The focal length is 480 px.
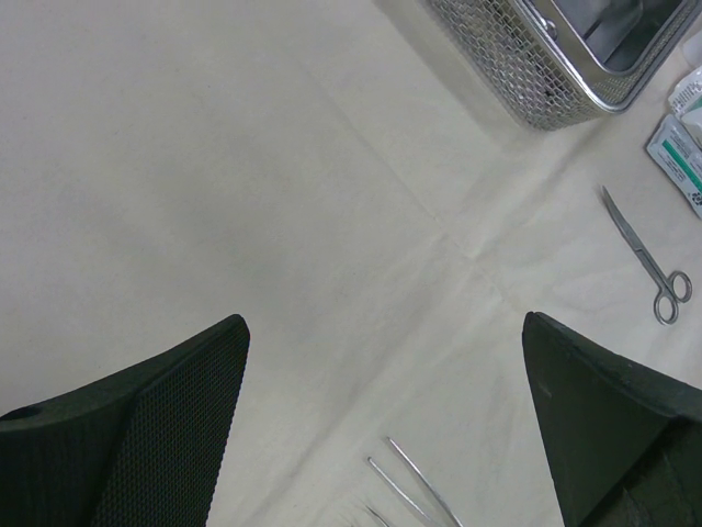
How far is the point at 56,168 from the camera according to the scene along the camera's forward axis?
0.25 meters

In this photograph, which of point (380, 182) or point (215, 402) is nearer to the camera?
point (215, 402)

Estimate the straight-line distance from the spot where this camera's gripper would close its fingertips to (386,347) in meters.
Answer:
0.16

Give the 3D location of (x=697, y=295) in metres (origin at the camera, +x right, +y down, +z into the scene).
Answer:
(0.308, 0.029, 0.398)

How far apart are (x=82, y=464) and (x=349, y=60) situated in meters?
0.29

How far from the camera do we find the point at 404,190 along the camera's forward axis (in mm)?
314

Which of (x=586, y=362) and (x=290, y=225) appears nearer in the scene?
(x=586, y=362)

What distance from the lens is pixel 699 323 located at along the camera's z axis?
39.6 centimetres

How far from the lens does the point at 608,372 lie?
91mm

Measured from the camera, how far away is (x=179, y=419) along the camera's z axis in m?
0.10

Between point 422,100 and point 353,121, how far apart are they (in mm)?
55

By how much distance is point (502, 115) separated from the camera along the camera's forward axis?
0.34 metres

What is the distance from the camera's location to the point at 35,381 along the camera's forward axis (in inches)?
9.50

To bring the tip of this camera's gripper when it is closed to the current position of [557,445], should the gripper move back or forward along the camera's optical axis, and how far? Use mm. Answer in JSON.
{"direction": "back", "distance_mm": 34}

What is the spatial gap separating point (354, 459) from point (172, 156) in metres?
0.21

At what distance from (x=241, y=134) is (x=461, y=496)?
26.9 cm

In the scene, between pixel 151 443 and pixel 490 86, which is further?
pixel 490 86

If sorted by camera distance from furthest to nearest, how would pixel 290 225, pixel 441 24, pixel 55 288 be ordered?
pixel 441 24 → pixel 290 225 → pixel 55 288

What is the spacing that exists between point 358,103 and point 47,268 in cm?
19.9

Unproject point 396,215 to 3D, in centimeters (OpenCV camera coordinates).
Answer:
(3.0, -3.1, 31.0)

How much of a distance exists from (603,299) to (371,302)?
0.20m

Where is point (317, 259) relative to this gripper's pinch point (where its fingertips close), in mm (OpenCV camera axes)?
(-31, -22, 142)

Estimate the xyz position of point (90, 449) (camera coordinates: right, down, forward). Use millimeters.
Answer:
(-39, 28, 73)

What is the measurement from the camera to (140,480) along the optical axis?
0.285ft

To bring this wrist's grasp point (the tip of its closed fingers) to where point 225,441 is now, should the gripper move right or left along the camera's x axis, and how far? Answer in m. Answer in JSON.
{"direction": "left", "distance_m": 0.045}

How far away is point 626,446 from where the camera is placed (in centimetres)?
8.1

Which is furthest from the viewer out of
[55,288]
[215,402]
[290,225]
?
[290,225]
